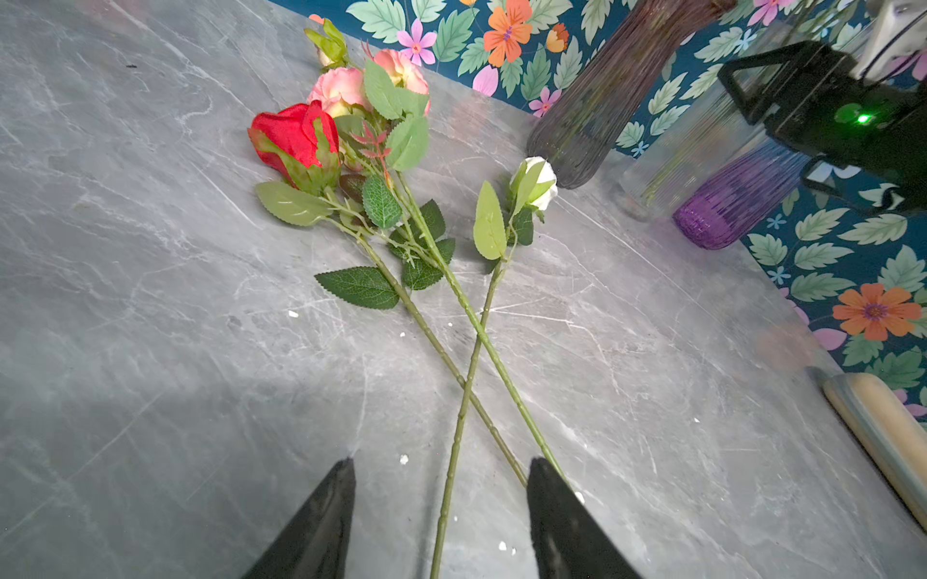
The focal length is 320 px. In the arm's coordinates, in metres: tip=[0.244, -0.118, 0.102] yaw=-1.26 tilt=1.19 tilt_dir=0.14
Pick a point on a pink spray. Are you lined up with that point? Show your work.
Pink spray: pixel (341, 90)
Going straight down, the gripper lands at: (367, 520)
Offset right in the image: about -0.072 m
Offset up in the image: about 0.257 m
Image right, in the arm's axes = (cos(yaw), sin(yaw)) = (cos(-1.26), sin(-1.26)) = (0.306, -0.952)
Image up, in the arm's axes = (-sin(yaw), cos(yaw)) = (0.952, 0.306)
Move = offset right * image right + offset up * image up = -0.072 * (0.306, -0.952) + 0.257 * (0.952, 0.306) = (0.223, 0.147) m
Goal = tip + move = (0.244, -0.118) + (0.223, 0.147) = (0.467, 0.029) m
Distance to move = sqrt(0.223^2 + 0.147^2) = 0.267 m
Lined up (within 0.02 m)? 0.267 >= 0.02, so no
